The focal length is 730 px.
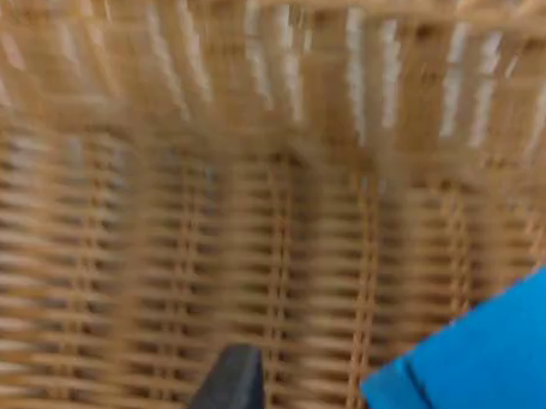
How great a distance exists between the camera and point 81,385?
19.0 centimetres

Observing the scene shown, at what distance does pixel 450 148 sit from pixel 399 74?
3.2cm

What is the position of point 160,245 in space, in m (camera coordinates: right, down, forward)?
(-0.031, 0.011, 0.204)

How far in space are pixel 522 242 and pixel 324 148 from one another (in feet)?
0.21

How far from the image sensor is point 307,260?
0.20m

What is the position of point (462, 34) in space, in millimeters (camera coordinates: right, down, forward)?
(45, -40, 172)

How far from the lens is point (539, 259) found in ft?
0.68

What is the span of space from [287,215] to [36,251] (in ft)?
0.23

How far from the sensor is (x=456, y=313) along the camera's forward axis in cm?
20.0

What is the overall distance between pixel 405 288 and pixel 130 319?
0.08 metres

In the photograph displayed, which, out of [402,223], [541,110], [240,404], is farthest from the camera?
[402,223]

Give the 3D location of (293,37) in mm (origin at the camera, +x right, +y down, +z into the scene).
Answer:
(5, -41, 178)

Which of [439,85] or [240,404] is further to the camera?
[439,85]

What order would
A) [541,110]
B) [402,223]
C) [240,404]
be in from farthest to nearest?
[402,223] > [541,110] > [240,404]

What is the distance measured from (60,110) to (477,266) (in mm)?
125

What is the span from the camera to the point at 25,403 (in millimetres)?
188

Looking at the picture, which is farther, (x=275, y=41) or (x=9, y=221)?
(x=9, y=221)

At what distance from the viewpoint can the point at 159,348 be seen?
195 millimetres

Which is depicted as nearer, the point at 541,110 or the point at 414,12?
the point at 414,12

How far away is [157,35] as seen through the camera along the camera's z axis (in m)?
0.18

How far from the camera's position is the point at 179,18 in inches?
6.95

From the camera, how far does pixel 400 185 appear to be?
211 millimetres

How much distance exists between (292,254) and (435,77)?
0.06 m
